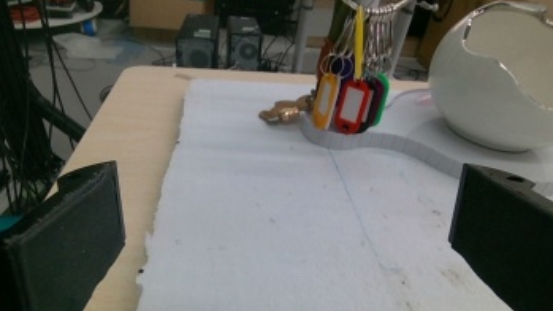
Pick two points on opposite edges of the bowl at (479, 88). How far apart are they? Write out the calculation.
Real size ≈ 12.6 cm
Edges: (507, 2), (507, 149)
Size in pixels = 149 − 2 = 147 px
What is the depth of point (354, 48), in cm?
26.1
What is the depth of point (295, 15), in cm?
265.4
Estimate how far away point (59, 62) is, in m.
2.009
